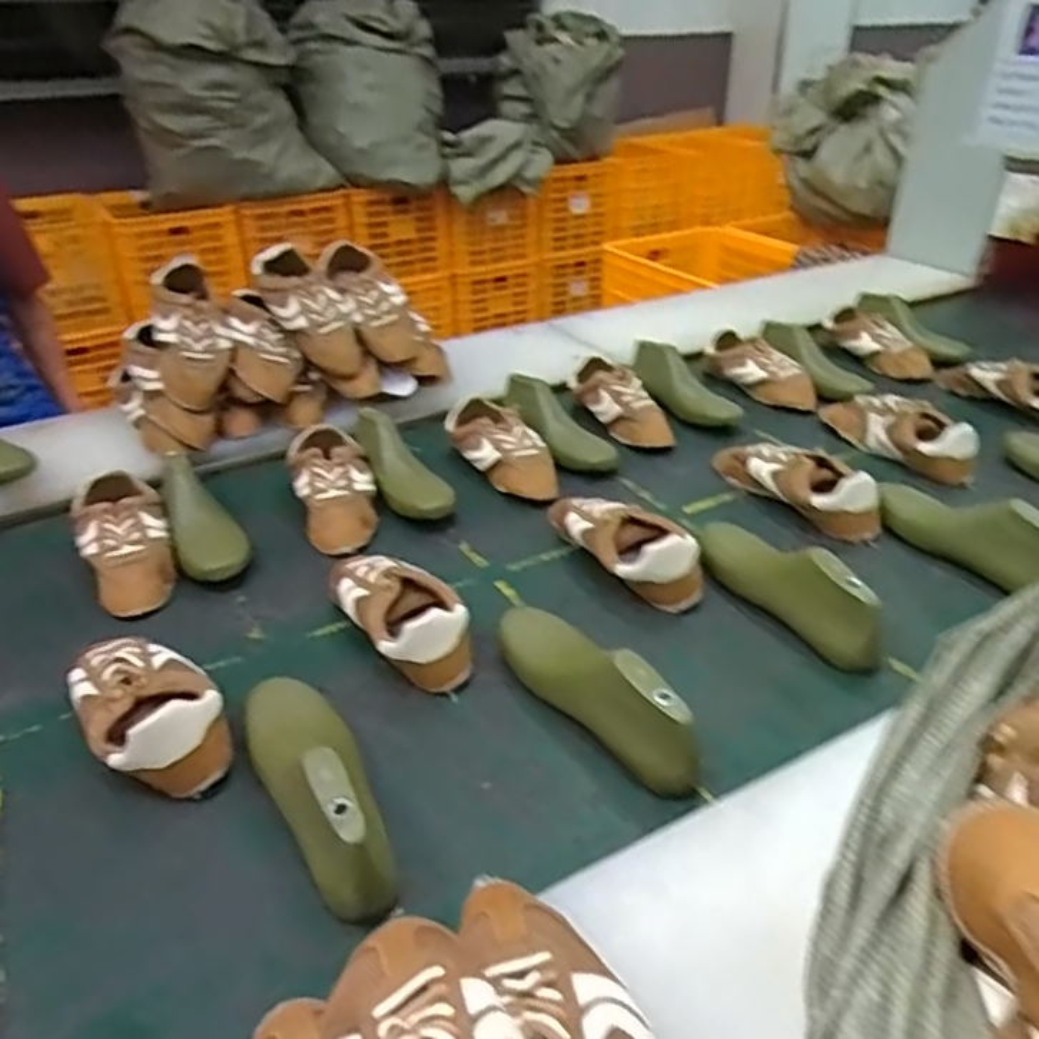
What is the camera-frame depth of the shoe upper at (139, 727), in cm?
76.0
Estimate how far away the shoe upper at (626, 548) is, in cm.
101.3
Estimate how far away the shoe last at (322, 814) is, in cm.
68.2
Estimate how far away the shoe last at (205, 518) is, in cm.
104.3
